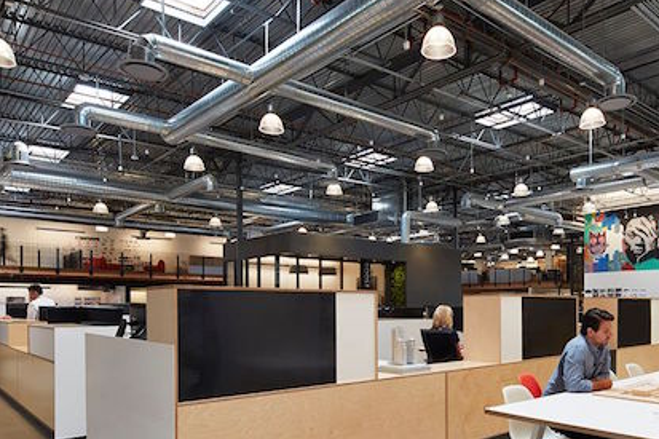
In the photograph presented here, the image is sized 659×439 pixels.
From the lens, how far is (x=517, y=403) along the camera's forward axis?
3617mm

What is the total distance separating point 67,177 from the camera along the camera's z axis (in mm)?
13033

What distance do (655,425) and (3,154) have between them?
12197mm

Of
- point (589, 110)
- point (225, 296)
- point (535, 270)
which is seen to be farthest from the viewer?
point (535, 270)

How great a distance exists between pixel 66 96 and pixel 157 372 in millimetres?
8484

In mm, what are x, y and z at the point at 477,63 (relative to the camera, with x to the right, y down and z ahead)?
(2089, -2179, 7800)

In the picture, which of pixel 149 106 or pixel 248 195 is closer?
pixel 149 106

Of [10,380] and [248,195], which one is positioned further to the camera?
[248,195]

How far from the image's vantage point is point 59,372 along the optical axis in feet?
21.0

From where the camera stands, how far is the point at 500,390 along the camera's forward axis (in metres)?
5.33

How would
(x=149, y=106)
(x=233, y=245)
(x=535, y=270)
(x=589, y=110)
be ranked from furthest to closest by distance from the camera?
(x=535, y=270)
(x=233, y=245)
(x=149, y=106)
(x=589, y=110)

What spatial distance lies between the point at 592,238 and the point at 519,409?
17295 mm

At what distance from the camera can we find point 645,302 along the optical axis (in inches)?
288

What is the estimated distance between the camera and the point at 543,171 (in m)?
15.7

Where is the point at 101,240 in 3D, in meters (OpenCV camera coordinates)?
(-8.74, 0.86, 23.57)

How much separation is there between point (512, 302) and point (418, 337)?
192 inches

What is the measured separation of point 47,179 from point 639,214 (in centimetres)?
1651

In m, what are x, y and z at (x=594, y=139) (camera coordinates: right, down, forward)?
(6.02, -1.82, 12.25)

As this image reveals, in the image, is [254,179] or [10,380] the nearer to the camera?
[10,380]

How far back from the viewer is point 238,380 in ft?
12.6

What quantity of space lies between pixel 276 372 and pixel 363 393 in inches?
30.7

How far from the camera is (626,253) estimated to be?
17447 millimetres

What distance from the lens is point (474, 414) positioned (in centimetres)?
508
